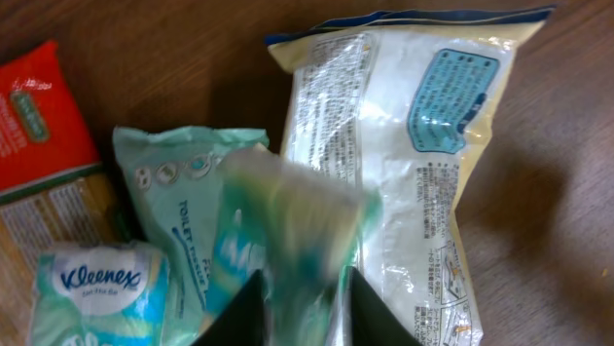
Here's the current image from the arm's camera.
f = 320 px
Distance of the surface at x=61, y=172 from the lens? (Unit: inches) Just the number.
6
Distance of the surface at x=515, y=140 relative to the surface at x=450, y=28? (Unit: inches) Just the number.
4
Tell me if the surface at x=163, y=127 is farther away than the surface at x=515, y=140. Answer yes or no.
No
Can you tell how far the surface at x=304, y=142 is from the camera? (Unit: inches) Just the number.
6
Which has more distance from the camera: the surface at x=507, y=286 or the surface at x=450, y=28?
surface at x=507, y=286
